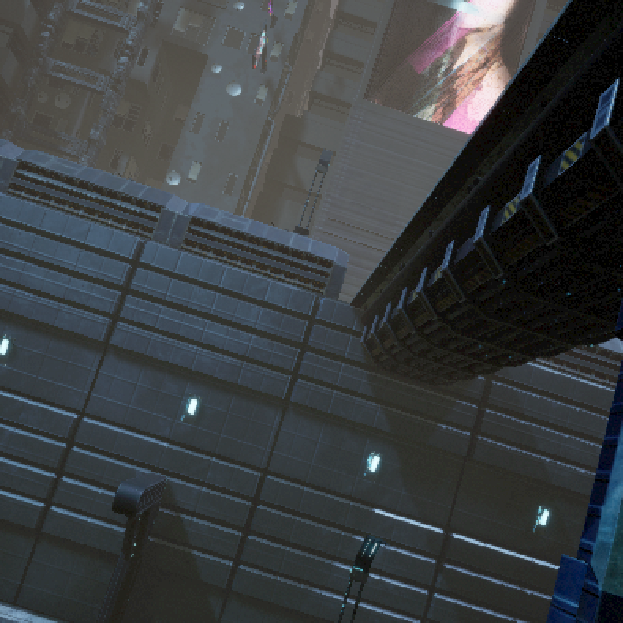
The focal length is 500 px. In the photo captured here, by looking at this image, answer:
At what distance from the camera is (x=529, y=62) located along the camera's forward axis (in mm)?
6776

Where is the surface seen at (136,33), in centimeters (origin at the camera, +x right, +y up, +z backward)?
(-991, 1516, -3014)

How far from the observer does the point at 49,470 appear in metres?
14.4

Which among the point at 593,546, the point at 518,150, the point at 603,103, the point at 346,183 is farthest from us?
the point at 346,183

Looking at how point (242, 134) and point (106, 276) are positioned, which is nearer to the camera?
point (106, 276)

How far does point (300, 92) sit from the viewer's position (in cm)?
4697

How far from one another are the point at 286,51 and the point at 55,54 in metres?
13.8

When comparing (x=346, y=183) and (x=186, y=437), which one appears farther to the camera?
(x=346, y=183)

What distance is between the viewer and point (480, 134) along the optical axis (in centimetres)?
814

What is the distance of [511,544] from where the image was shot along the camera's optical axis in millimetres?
15552

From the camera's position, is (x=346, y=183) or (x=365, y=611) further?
(x=346, y=183)

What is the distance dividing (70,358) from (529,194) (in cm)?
1378

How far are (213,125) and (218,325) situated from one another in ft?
64.6

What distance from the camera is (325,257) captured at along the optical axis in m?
17.6

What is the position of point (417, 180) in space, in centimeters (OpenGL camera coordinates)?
(590, 716, -3078)

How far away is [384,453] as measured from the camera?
15803 millimetres

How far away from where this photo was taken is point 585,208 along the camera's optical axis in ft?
20.0

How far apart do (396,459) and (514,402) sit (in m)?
4.27

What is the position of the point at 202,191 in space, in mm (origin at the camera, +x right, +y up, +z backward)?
(-6509, 6793, -30669)

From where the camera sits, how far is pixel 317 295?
17.1m

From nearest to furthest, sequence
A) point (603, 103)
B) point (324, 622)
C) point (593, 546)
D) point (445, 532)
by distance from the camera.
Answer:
point (593, 546) → point (603, 103) → point (324, 622) → point (445, 532)

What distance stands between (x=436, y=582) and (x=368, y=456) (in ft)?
14.3

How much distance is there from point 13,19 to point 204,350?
2460 cm
